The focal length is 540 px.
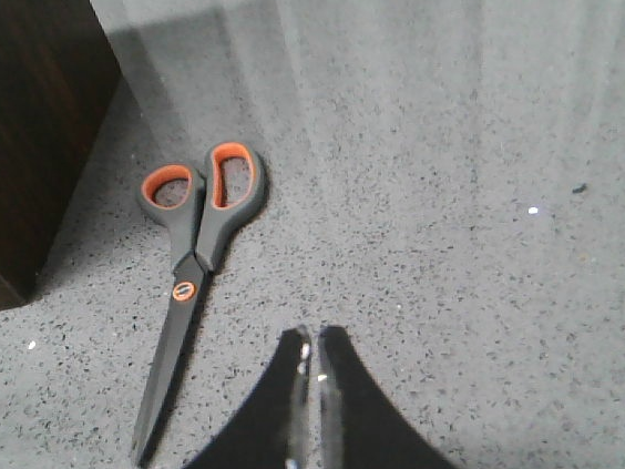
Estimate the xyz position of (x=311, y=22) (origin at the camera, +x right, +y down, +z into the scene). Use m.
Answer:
(0.000, -0.188, 0.480)

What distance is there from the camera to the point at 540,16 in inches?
16.02

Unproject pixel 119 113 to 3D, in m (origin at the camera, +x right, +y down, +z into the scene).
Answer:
(-0.151, -0.094, 0.423)

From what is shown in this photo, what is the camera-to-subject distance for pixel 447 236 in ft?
0.88

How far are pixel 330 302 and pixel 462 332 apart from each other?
0.06 metres

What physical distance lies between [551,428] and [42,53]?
34.4 cm

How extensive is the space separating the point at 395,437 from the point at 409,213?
0.715 feet

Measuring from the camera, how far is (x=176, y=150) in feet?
1.22

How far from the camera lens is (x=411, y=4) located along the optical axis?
46.5 cm

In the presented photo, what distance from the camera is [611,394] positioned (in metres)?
0.20

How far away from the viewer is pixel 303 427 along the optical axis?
7.6 centimetres

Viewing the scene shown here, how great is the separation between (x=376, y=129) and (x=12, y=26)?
22.2 cm

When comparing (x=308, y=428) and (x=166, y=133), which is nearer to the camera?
(x=308, y=428)

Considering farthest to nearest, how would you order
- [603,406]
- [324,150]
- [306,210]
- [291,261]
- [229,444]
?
[324,150] > [306,210] > [291,261] > [603,406] > [229,444]

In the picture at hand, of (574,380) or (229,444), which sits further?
(574,380)

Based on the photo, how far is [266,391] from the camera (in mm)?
86

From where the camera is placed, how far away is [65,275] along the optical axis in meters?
0.30

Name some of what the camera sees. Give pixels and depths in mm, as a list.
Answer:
- scissors [201, 255]: 279 mm
- tabletop [453, 243]: 264 mm
